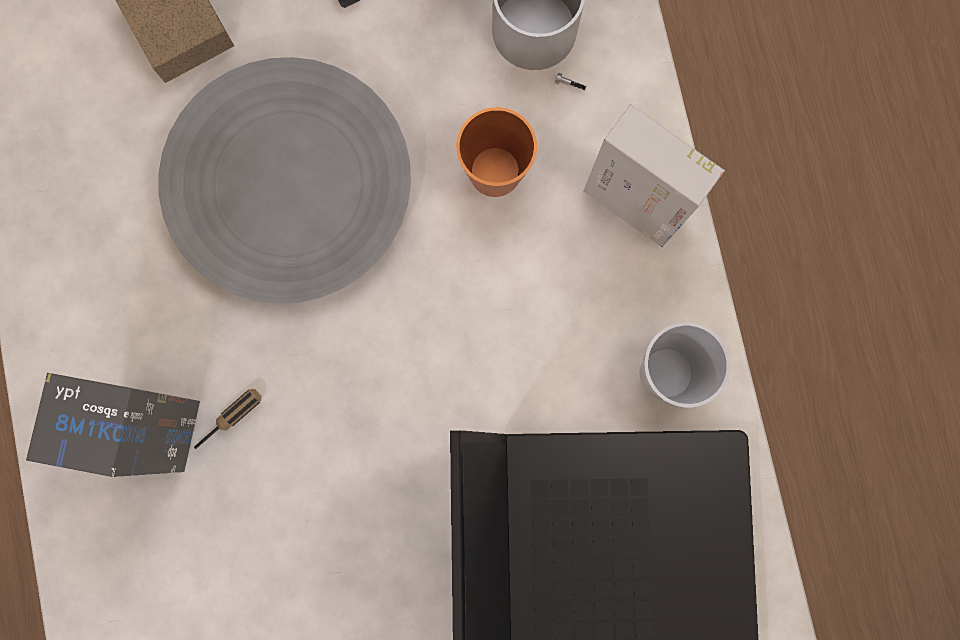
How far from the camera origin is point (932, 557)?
189.5cm

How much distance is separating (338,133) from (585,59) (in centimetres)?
26.2

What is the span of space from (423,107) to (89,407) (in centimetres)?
44.5

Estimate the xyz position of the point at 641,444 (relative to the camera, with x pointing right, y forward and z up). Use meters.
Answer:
(0.155, 0.987, -0.119)

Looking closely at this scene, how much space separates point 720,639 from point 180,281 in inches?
24.57

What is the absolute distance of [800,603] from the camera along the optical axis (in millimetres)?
980

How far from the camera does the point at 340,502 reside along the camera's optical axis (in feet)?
3.25

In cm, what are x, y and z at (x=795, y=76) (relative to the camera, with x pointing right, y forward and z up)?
(61.7, 201.2, 47.6)

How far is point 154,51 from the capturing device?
3.301 ft

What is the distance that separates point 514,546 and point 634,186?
35.5cm

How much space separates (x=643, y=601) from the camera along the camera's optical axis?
0.97 m

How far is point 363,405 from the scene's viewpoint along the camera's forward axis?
1.00 m

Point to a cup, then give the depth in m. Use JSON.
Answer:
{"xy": [685, 365], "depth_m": 1.005}

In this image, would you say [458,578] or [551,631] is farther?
[551,631]

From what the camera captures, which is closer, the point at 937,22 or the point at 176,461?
the point at 176,461

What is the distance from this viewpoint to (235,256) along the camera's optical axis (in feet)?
3.32

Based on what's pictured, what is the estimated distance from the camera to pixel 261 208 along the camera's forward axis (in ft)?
3.36
